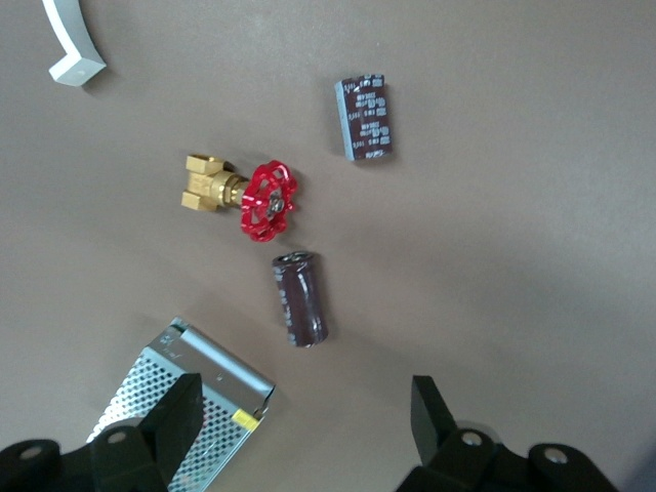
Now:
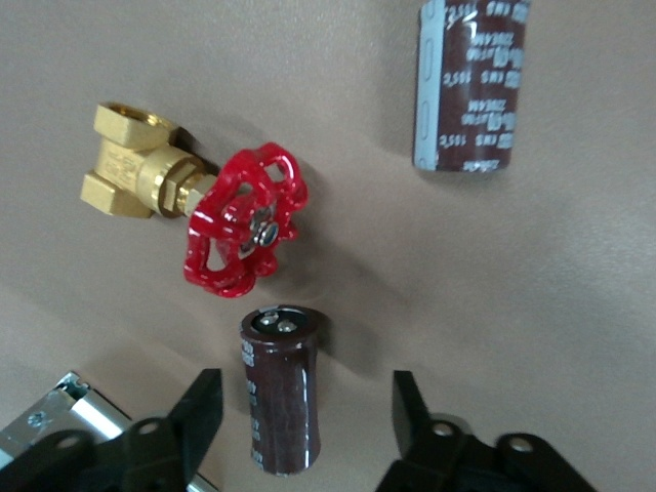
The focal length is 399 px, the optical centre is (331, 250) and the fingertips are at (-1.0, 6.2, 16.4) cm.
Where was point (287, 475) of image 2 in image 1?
[310, 345]
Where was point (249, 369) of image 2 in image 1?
[280, 283]
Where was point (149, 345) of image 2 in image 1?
[221, 290]
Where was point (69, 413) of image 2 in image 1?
[180, 338]
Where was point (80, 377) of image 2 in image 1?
[182, 319]
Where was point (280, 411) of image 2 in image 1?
[299, 304]
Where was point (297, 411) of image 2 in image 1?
[309, 304]
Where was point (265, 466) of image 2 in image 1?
[297, 341]
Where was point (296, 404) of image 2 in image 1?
[308, 299]
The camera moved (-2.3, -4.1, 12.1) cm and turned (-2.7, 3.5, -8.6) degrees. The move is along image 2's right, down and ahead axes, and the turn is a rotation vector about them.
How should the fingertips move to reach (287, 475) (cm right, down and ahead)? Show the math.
Match in image 1: (310, 345)
Lens distortion: small
Without the rotation = (310, 345) rotated by (2.7, -3.5, 8.6) degrees = (273, 320)
Parallax in y = 320 - 475 = -155 px
Pixels from centre = 320 - 250 = 70 px
Depth = (focal length * move down - pixels from centre * move ahead) / parallax = (399 * (-4.1) - 70 * 12.1) / (-155) = (-1635.9 - 847) / (-155) = -2482.9 / (-155) = 16.0 cm
Right of the camera = (x - centre x) * depth / focal length = (287 - 331) * 16.0 / 399 = -1.8 cm
Down from the camera = (y - centre y) * depth / focal length = (475 - 250) * 16.0 / 399 = 9.0 cm
Offset = (right, down, depth) - fingertips = (-1.8, 9.0, 16.0) - (-1.0, 6.2, 16.4) = (-0.8, 2.8, -0.4) cm
Would closing now pinch that exact spot? no
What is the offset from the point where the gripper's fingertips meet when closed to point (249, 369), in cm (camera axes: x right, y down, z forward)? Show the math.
Match in image 1: (280, 283)
Lens distortion: small
Without the rotation = (280, 283) rotated by (2.7, -3.5, 8.6) degrees = (252, 255)
Parallax in y = 255 - 369 = -114 px
Pixels from centre = 255 - 250 = 5 px
Depth = (focal length * move down - pixels from centre * move ahead) / parallax = (399 * (-4.1) - 5 * 12.1) / (-114) = (-1635.9 - 60.5) / (-114) = -1696.4 / (-114) = 14.9 cm
Right of the camera = (x - centre x) * depth / focal length = (249 - 331) * 14.9 / 399 = -3.1 cm
Down from the camera = (y - centre y) * depth / focal length = (369 - 250) * 14.9 / 399 = 4.4 cm
Offset = (right, down, depth) - fingertips = (-3.1, 4.4, 14.9) - (-1.0, 6.2, 16.4) = (-2.1, -1.8, -1.5) cm
Would closing now pinch that exact spot? no
